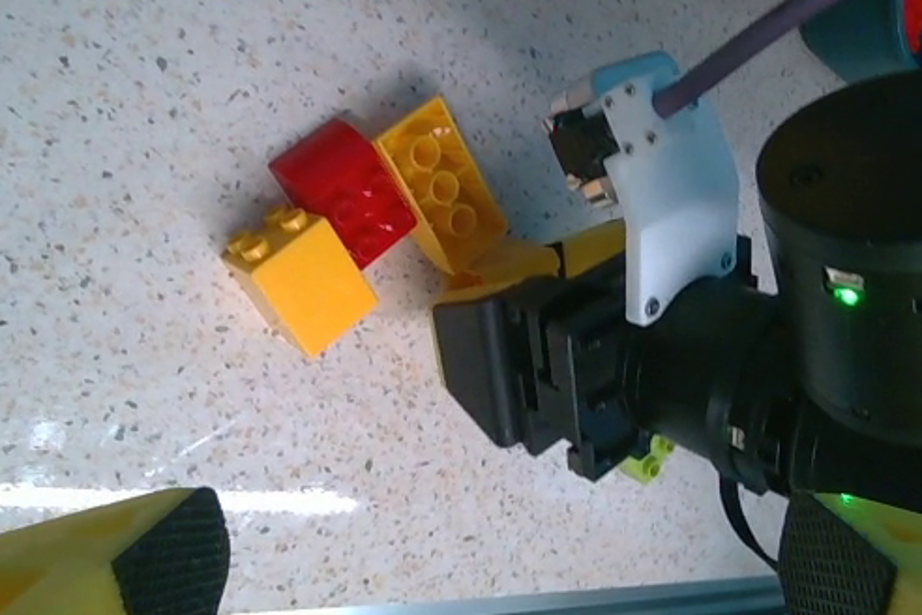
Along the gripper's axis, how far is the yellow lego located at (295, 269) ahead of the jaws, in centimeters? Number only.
14.4

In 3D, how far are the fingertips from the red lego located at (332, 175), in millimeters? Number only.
185

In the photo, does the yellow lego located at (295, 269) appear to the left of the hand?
yes

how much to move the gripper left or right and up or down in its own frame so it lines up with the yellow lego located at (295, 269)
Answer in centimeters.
left: 6.9, down: 3.9

